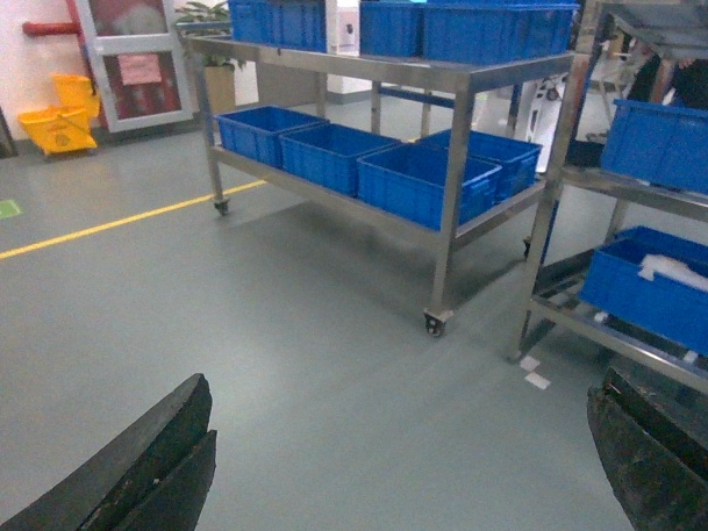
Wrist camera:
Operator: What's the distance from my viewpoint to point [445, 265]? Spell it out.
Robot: one hundred fifty-one centimetres
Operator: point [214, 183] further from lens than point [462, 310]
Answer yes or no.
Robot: yes
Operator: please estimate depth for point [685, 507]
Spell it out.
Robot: seven centimetres
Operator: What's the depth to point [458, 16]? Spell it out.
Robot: one hundred fifty centimetres
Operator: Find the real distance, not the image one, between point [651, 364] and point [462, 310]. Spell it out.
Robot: seventy-two centimetres
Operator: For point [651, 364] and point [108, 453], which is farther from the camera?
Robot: point [651, 364]
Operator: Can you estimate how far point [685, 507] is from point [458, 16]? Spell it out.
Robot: one hundred sixty-seven centimetres
